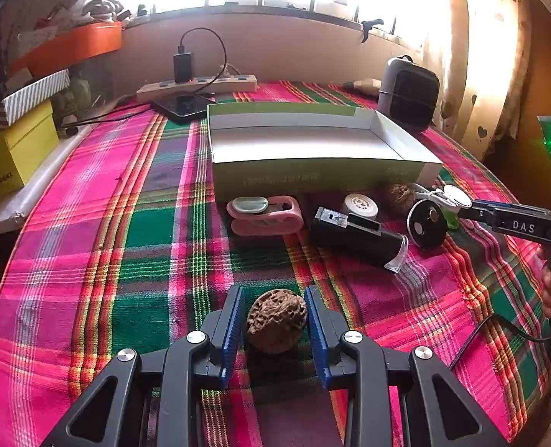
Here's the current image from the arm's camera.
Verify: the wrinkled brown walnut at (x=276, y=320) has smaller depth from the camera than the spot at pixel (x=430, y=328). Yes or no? Yes
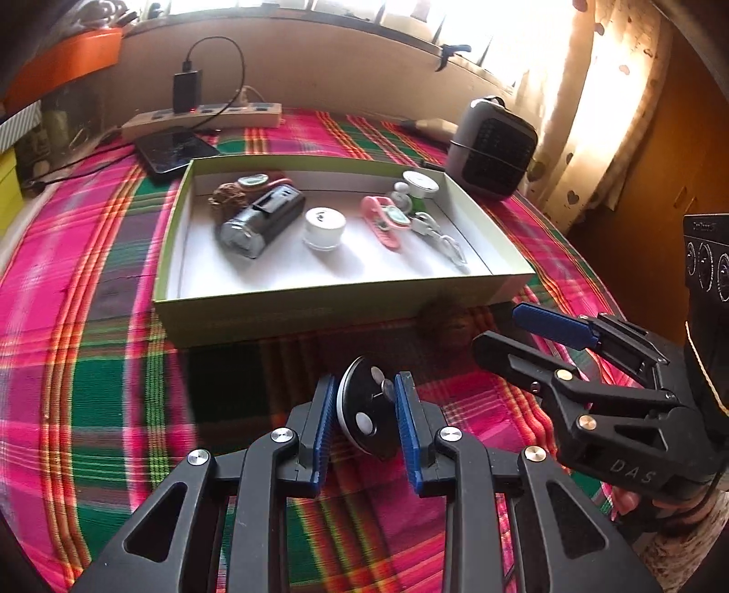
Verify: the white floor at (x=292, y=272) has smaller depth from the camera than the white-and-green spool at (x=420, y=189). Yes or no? Yes
